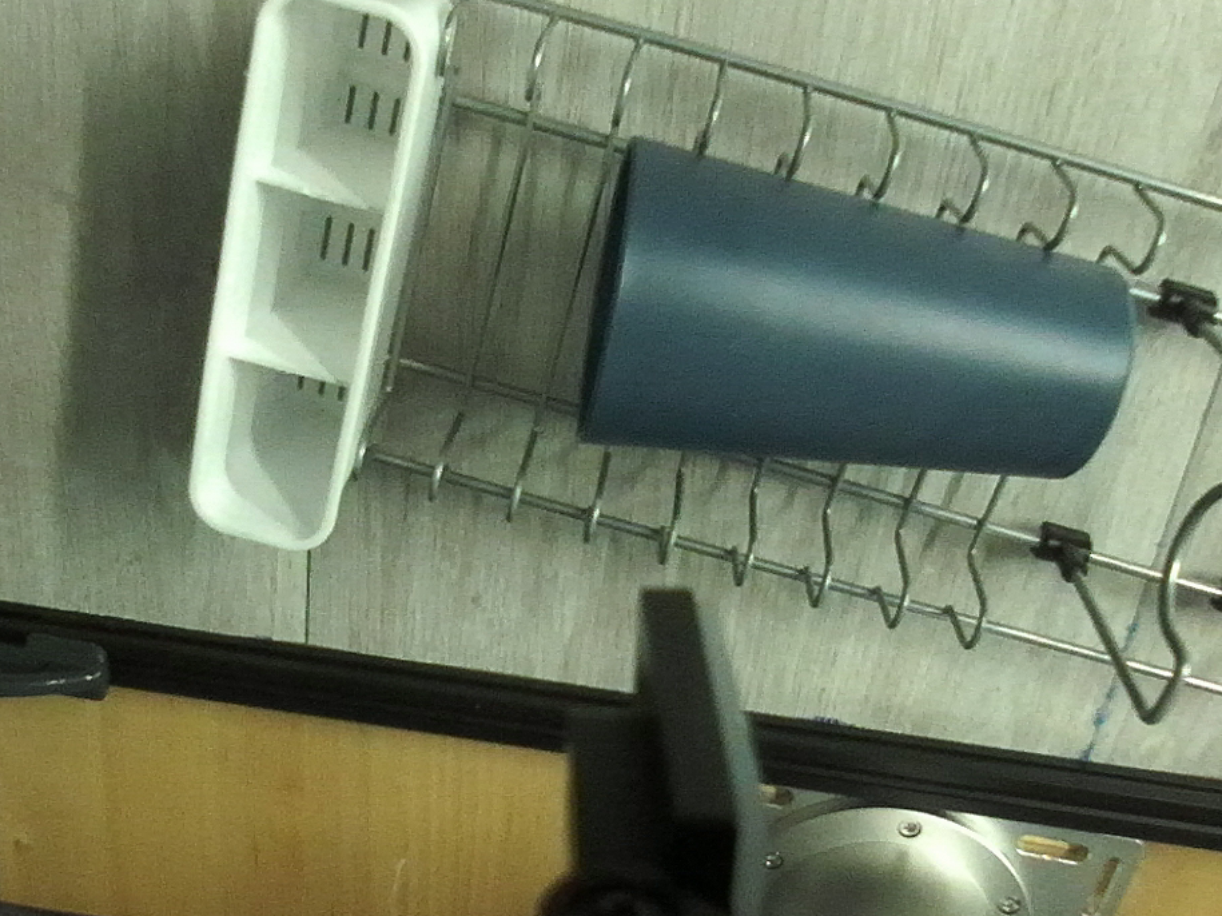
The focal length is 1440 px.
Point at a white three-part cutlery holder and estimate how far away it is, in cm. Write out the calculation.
Pixel: (331, 259)
Opposite edges: (221, 244), (404, 274)
Span in pixels = √((404 - 221)² + (274 - 244)²) = 185 px
True span ≈ 5.0 cm
Distance from the camera = focal length · true span / span in pixels = 1440 · 5.0 / 185 = 38.9 cm
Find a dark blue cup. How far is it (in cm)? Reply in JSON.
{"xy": [862, 318], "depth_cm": 39.8}
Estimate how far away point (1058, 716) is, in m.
0.546
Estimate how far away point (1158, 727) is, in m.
0.545
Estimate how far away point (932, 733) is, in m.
0.559
